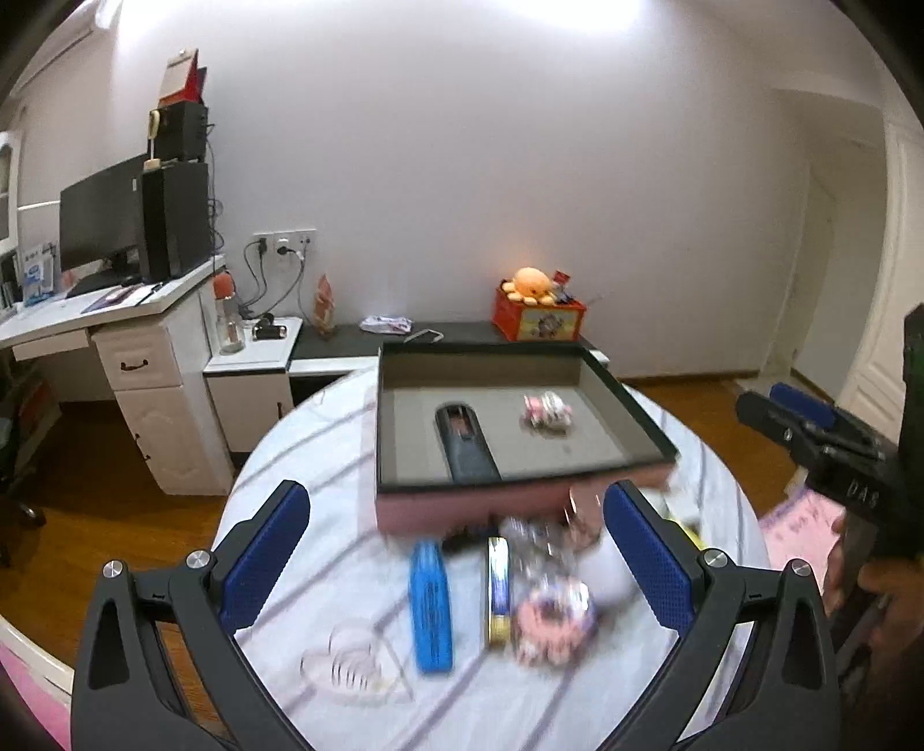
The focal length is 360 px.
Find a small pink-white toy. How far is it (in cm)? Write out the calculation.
Location: (547, 410)
Opposite edges: (548, 391), (548, 429)
Apparent size = 429 − 391 = 38 px
Physical size ≈ 4.5 cm
Depth = focal length × physical size ÷ apparent size = 360 × 4.5 ÷ 38 = 42.6 cm
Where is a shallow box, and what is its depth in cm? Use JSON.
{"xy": [614, 442], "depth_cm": 38.6}
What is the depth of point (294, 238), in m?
1.146
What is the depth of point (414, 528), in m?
0.265
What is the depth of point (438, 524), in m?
0.266
